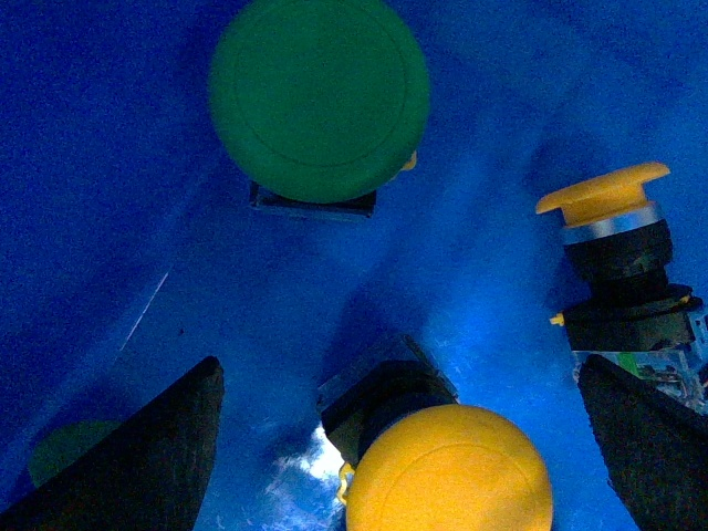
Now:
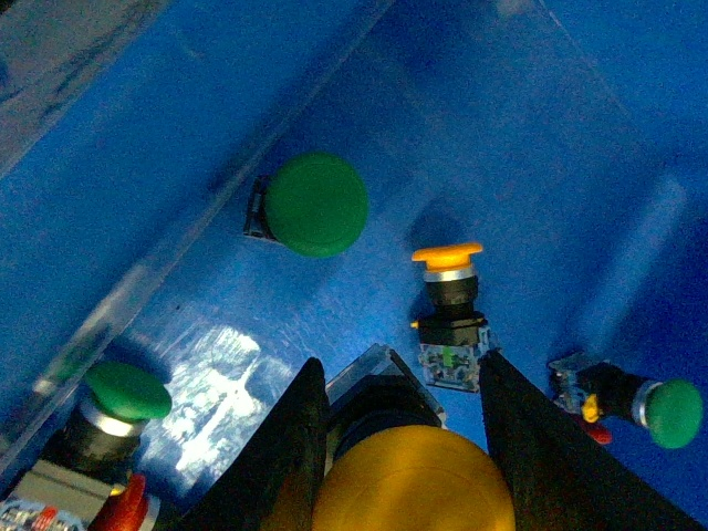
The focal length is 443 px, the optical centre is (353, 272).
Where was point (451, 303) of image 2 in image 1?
[623, 275]
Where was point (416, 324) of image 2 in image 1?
[560, 319]
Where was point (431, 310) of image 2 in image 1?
[585, 292]
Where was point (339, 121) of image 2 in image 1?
hidden
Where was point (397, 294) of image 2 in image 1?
[521, 275]
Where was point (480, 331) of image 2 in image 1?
[692, 319]
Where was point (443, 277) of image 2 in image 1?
[597, 231]
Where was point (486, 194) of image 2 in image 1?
[652, 94]
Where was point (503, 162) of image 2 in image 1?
[678, 34]
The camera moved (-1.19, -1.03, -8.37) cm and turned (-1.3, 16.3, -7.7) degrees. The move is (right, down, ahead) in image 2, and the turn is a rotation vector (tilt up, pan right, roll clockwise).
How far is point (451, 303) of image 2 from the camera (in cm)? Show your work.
Match in image 1: (623, 275)
Lens distortion: small
Corrected for the turn = (623, 275) rotated by (1.3, -16.3, 7.7) degrees = (471, 289)
Disparity in x = 471 - 451 = 20 px
Pixels from centre = 471 - 353 = 118 px
Depth = (focal length * move right - pixels from centre * move ahead) / disparity = (443 * (-1.19) - 118 * (-8.37)) / 20 = (-527.17 - (-987.66)) / 20 = 460.49 / 20 = 23.0 cm
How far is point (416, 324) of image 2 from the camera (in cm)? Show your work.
Match in image 1: (560, 319)
Lens distortion: small
Corrected for the turn = (560, 319) rotated by (1.3, -16.3, 7.7) degrees = (415, 322)
Disparity in y = 322 - 324 = -2 px, too small to triangulate
Estimated depth ~ 24.5 cm
